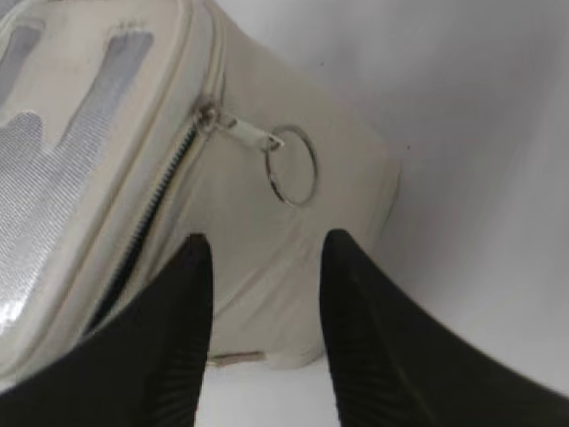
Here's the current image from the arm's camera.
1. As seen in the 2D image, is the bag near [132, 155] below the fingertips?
No
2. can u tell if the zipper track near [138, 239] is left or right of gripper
left
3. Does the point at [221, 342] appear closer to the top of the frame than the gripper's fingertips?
No
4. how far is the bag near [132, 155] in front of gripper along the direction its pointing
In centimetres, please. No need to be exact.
3
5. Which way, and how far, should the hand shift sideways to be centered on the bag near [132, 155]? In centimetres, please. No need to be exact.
4 to the left
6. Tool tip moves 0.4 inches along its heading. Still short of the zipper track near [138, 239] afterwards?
Yes
